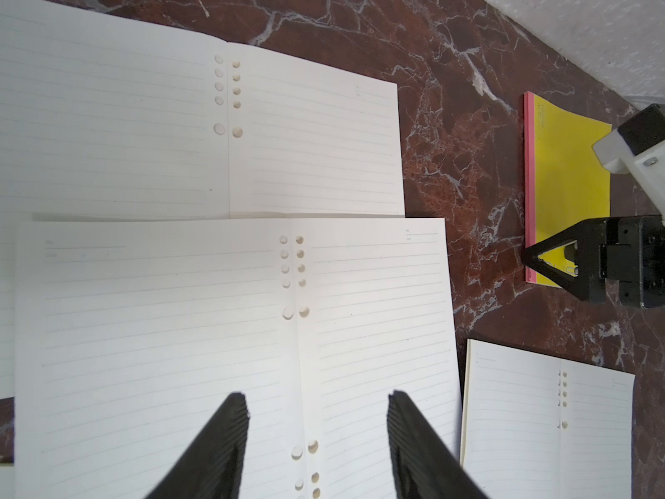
Compared with the jaws, the notebook at (x=299, y=312) is off to the left.
